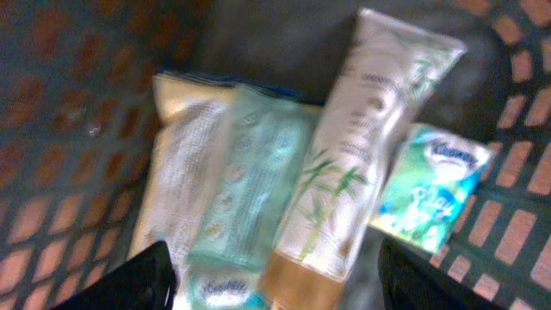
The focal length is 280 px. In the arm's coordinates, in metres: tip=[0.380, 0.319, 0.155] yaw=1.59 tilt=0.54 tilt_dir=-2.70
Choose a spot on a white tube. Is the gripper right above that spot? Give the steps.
White tube: pixel (362, 147)
Spot straight below the gripper: (302, 219)
Error right in the picture ≈ 0.033 m
Error up in the picture ≈ 0.041 m
Picture right, in the arm's axes = (cos(yaw), sin(yaw)) = (cos(1.59), sin(1.59)) = (-0.019, 1.000)
Picture up, in the arm's axes = (-sin(yaw), cos(yaw)) = (-1.000, -0.019)
Move = error right * picture right + error up * picture up = 0.033 * (-0.019, 1.000) + 0.041 * (-1.000, -0.019) = (-0.042, 0.032) m
Goal = tip + move = (0.380, 0.319) + (-0.042, 0.032) = (0.338, 0.351) m
Length of the move = sqrt((-0.042)^2 + 0.032^2) = 0.053 m
Lined up (within 0.02 m)? 0.053 >= 0.02, so no
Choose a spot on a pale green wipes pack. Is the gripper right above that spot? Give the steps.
Pale green wipes pack: pixel (250, 180)
Spot straight below the gripper: (302, 219)
Error right in the picture ≈ -0.042 m
Error up in the picture ≈ 0.021 m
Picture right, in the arm's axes = (cos(yaw), sin(yaw)) = (cos(1.59), sin(1.59)) = (-0.019, 1.000)
Picture up, in the arm's axes = (-sin(yaw), cos(yaw)) = (-1.000, -0.019)
Move = error right * picture right + error up * picture up = -0.042 * (-0.019, 1.000) + 0.021 * (-1.000, -0.019) = (-0.020, -0.042) m
Goal = tip + move = (0.380, 0.319) + (-0.020, -0.042) = (0.360, 0.277) m
Length of the move = sqrt((-0.020)^2 + (-0.042)^2) = 0.047 m
Lined up (within 0.02 m)? 0.047 >= 0.02, so no
